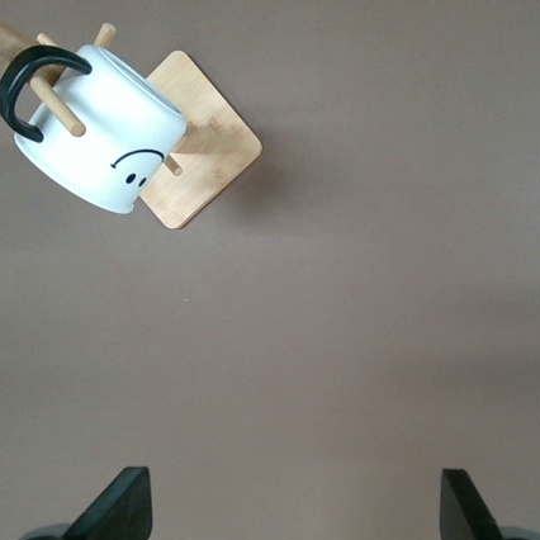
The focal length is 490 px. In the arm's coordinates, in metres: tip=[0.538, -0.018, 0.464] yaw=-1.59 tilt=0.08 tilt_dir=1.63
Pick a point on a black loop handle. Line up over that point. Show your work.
Black loop handle: pixel (34, 57)
Spot straight below the gripper: (350, 323)
Error right in the image ≈ -0.181 m
Error up in the image ≈ 0.209 m
Image right, in the arm's axes = (cos(yaw), sin(yaw)) = (cos(-1.59), sin(-1.59)) = (-0.019, -1.000)
Image up, in the arm's axes = (-sin(yaw), cos(yaw)) = (1.000, -0.019)
Move = error right × image right + error up × image up = -0.181 × (-0.019, -1.000) + 0.209 × (1.000, -0.019) = (0.212, 0.177) m
Target = tip + move = (0.538, -0.018) + (0.212, 0.177) = (0.750, 0.159) m
Length of the move = √(0.212² + 0.177²) = 0.276 m
Lined up before moving (within 0.02 m)? 0.276 ≥ 0.02, so no
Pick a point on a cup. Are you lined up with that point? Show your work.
Cup: pixel (104, 165)
Spot straight below the gripper: (350, 323)
Error right in the image ≈ -0.161 m
Error up in the image ≈ 0.149 m
Image right, in the arm's axes = (cos(yaw), sin(yaw)) = (cos(-1.59), sin(-1.59)) = (-0.019, -1.000)
Image up, in the arm's axes = (-sin(yaw), cos(yaw)) = (1.000, -0.019)
Move = error right × image right + error up × image up = -0.161 × (-0.019, -1.000) + 0.149 × (1.000, -0.019) = (0.152, 0.158) m
Target = tip + move = (0.538, -0.018) + (0.152, 0.158) = (0.690, 0.140) m
Length of the move = √(0.152² + 0.158²) = 0.219 m
Lined up (within 0.02 m)? 0.219 ≥ 0.02, so no
